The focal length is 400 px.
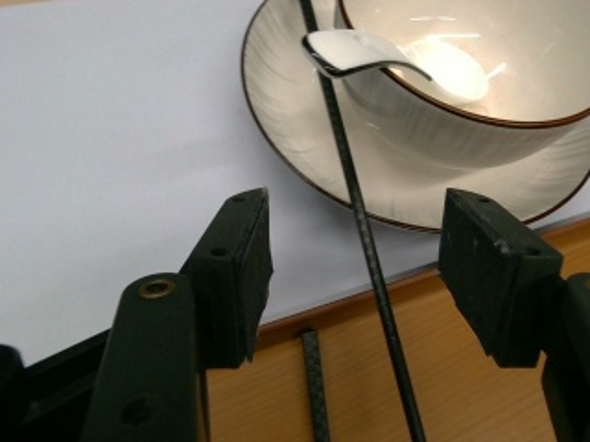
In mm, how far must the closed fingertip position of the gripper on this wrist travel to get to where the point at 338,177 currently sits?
81

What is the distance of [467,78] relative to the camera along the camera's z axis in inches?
7.55

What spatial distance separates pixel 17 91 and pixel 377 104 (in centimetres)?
17.8

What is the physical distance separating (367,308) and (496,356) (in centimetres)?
8.4

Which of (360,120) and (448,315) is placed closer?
(448,315)

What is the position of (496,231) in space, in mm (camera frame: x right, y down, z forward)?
(43, 2, 82)

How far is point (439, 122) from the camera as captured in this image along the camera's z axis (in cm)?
13.3

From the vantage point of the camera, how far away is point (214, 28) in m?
0.238

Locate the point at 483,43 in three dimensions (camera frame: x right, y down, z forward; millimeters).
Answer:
(94, -89, 191)

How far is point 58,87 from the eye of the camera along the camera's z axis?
0.212m

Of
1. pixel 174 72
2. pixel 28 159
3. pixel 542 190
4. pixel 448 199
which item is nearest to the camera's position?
pixel 448 199

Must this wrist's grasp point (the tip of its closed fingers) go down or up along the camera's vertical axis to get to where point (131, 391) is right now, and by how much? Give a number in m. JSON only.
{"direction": "down", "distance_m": 0.020}

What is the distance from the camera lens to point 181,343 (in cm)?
6.2

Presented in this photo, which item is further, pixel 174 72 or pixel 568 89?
pixel 174 72

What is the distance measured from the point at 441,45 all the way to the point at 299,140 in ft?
0.289

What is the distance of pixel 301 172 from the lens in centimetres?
16.9

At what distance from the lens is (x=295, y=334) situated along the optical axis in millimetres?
157

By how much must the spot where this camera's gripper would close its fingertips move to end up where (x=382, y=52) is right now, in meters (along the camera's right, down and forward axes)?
(0.008, -0.056, 0.016)

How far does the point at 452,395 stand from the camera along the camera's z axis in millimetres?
151

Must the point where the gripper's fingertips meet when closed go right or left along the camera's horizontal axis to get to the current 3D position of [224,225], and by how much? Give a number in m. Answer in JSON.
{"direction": "left", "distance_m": 0.035}

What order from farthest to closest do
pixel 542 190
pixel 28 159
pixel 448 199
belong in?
pixel 28 159, pixel 542 190, pixel 448 199

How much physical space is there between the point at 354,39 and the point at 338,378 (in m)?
0.121

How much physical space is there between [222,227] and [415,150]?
10.1 centimetres

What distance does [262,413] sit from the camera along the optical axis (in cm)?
14.6

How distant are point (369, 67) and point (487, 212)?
0.192ft

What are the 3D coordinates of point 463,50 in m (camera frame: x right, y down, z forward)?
(0.086, -0.087, 0.196)

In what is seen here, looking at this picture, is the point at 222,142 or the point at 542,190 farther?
the point at 222,142
